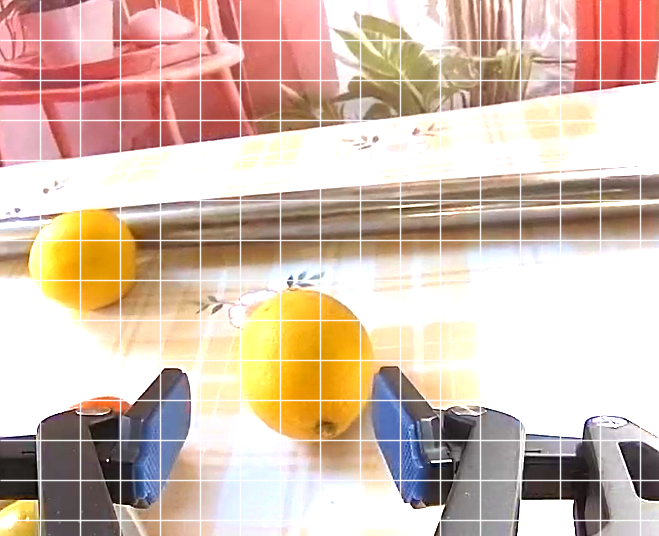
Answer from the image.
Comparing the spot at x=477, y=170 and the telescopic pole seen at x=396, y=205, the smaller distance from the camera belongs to the telescopic pole seen at x=396, y=205.
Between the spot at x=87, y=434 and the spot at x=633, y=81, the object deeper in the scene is the spot at x=633, y=81.
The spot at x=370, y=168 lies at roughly 41.9 cm from the camera.
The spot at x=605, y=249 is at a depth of 31.6 cm.
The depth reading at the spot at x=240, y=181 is 43.4 cm.
